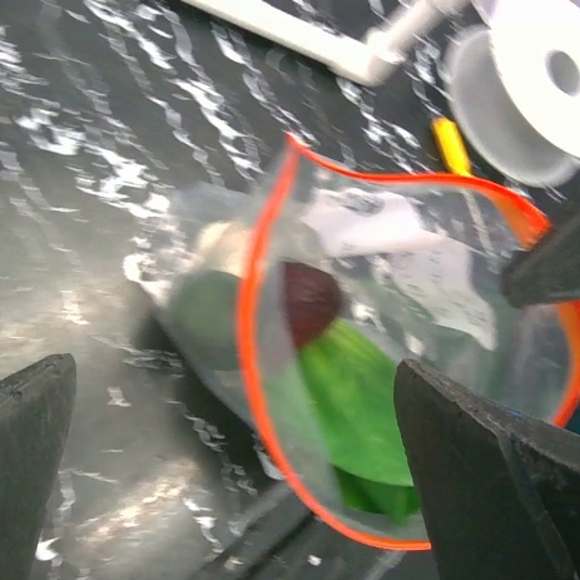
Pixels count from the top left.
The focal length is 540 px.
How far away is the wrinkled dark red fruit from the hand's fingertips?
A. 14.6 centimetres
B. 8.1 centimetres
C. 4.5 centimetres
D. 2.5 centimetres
A
